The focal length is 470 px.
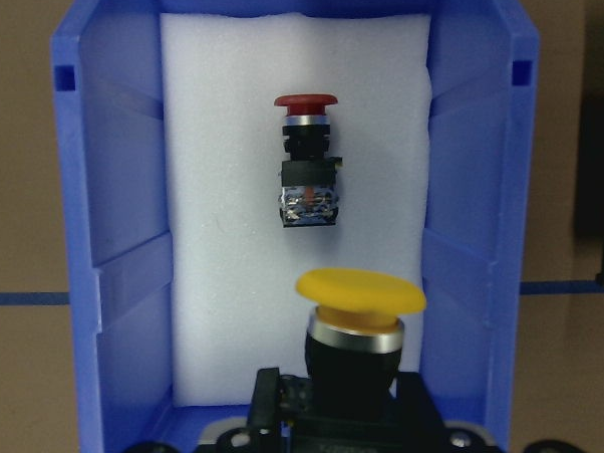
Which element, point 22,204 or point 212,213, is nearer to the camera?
point 212,213

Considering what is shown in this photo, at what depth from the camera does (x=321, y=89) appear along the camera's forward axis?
11.80 inches

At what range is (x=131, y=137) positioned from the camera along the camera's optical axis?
0.830 feet

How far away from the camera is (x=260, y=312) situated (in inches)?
12.57

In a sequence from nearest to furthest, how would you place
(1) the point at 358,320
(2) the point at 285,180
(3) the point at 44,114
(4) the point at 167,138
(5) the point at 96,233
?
1. (1) the point at 358,320
2. (5) the point at 96,233
3. (2) the point at 285,180
4. (4) the point at 167,138
5. (3) the point at 44,114

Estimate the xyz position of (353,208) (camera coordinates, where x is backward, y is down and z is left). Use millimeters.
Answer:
(-310, -12, -35)

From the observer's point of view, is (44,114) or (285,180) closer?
(285,180)

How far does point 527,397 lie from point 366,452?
0.310 m

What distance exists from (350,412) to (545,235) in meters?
0.277

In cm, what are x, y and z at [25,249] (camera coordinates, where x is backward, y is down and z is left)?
(-34.2, 1.7, 20.2)

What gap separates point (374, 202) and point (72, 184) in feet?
0.599

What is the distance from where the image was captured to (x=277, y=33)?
0.295m

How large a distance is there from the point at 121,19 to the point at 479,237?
0.689ft

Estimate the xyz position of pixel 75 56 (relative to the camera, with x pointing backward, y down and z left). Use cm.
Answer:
(-19.5, -7.1, 9.4)

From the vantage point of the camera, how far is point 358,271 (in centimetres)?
15.7

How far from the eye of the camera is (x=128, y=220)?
24.8 cm

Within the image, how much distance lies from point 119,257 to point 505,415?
20.0 cm

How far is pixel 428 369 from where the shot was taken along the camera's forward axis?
0.303 m

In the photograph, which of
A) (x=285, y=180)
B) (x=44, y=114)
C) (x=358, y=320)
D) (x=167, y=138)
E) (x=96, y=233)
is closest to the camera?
(x=358, y=320)

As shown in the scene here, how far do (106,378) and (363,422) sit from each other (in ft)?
0.486

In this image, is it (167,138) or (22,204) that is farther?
(22,204)

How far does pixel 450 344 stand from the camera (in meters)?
0.264

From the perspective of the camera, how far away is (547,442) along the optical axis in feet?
0.342
